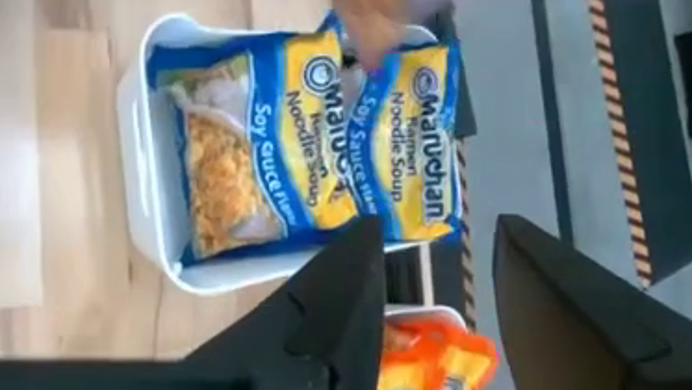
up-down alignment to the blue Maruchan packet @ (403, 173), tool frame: 98 millimeters down
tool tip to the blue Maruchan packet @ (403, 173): 270 millimeters
